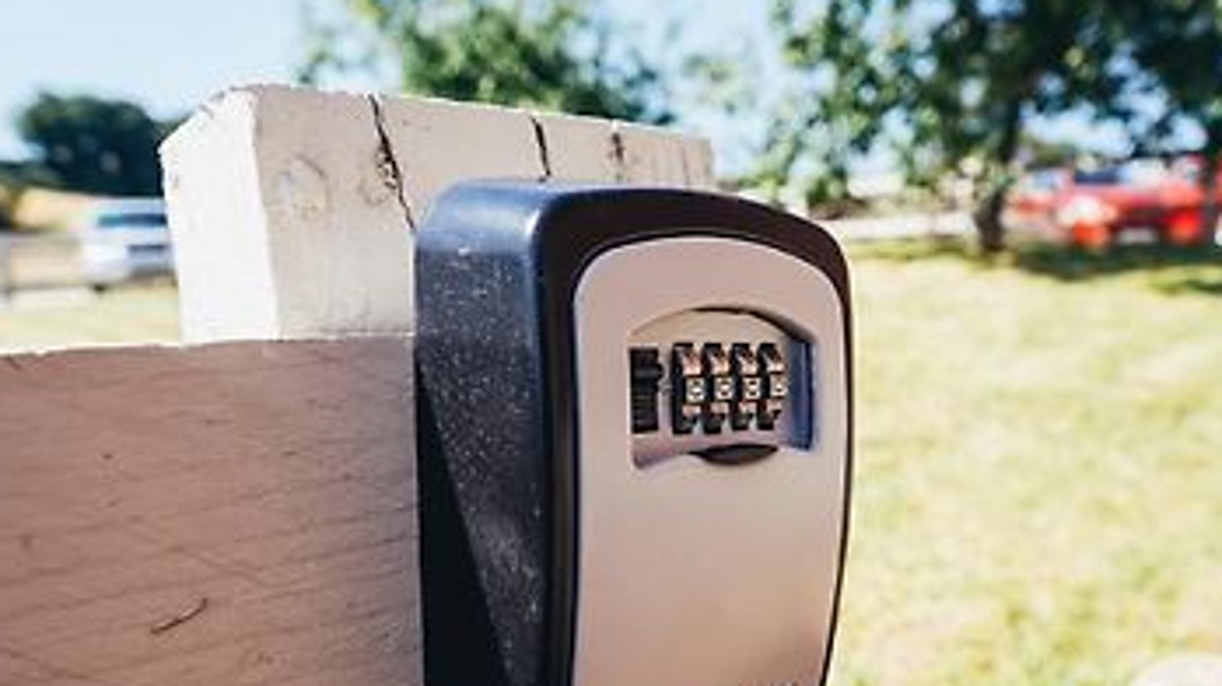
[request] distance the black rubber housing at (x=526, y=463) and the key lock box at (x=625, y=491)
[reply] 0.8 inches
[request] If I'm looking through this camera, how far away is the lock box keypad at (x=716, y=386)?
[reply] 11.7 inches
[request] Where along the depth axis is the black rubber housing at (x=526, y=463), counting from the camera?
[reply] 10.6 inches
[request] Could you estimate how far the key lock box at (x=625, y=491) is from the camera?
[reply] 10.9 inches
